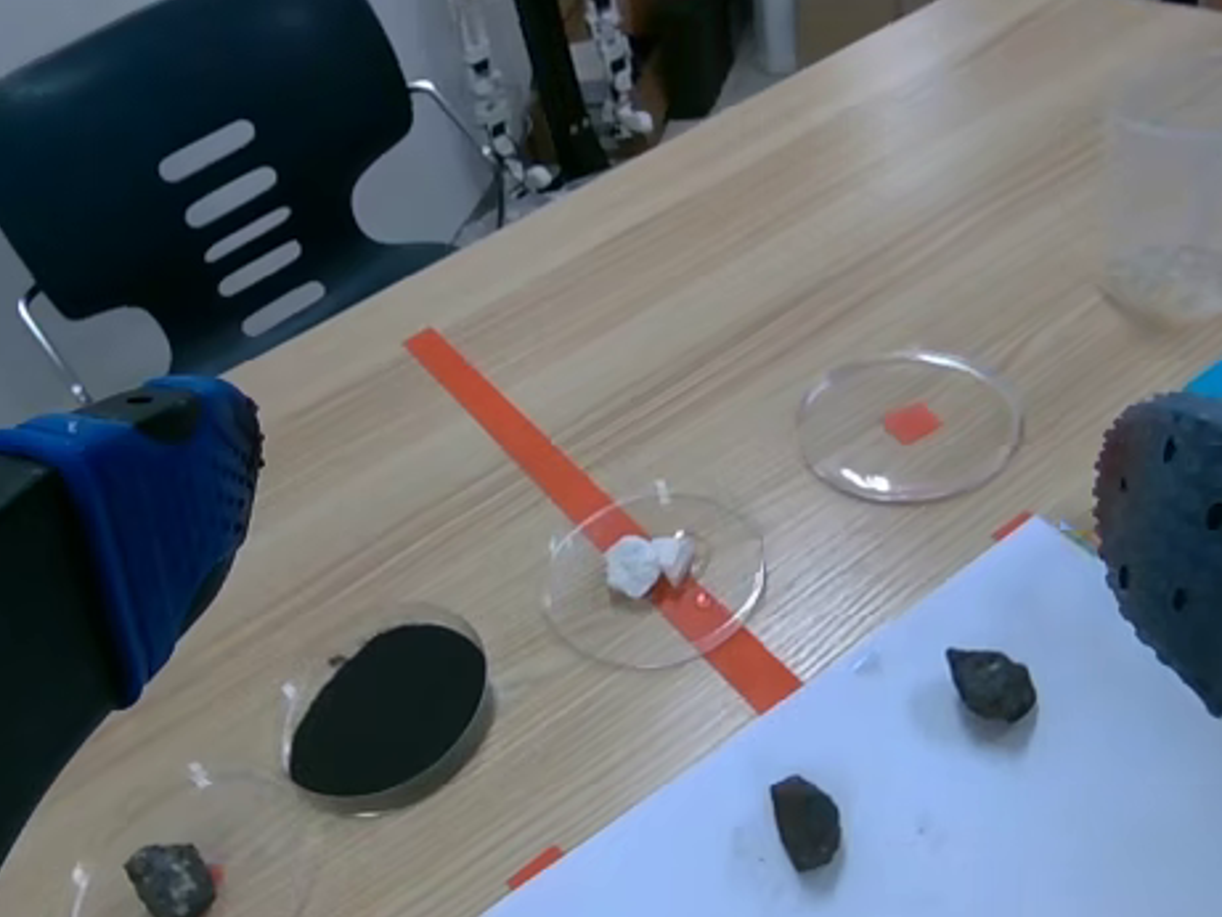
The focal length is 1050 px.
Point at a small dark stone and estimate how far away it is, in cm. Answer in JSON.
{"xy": [807, 814], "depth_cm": 31.7}
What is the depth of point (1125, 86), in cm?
47.0
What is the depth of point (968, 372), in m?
0.474
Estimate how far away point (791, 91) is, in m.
0.731
